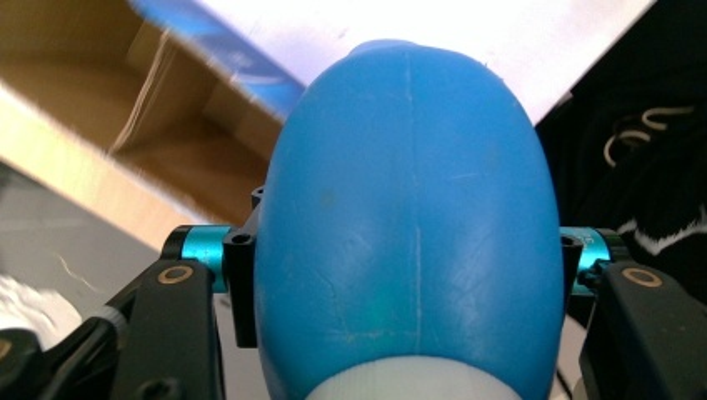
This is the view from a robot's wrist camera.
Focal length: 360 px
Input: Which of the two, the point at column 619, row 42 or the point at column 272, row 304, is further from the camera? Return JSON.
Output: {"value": "point at column 619, row 42"}
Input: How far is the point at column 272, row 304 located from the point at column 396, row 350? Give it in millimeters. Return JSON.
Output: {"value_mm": 25}
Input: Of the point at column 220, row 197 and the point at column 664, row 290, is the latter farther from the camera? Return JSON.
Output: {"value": false}
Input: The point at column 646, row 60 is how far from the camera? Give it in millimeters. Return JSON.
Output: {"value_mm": 441}
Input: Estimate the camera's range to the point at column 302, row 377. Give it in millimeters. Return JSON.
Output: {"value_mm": 65}
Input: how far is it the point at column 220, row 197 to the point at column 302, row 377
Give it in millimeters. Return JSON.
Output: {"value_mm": 249}
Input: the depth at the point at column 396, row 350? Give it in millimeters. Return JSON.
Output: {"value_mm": 62}
